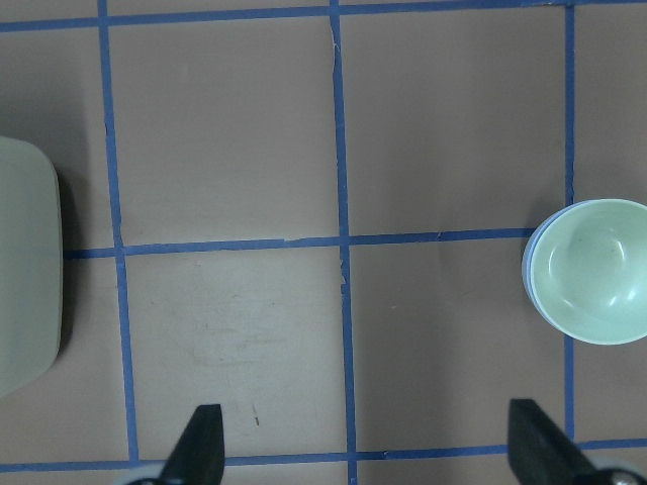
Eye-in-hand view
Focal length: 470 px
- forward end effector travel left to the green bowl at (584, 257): 33.5cm
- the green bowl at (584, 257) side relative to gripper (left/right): right
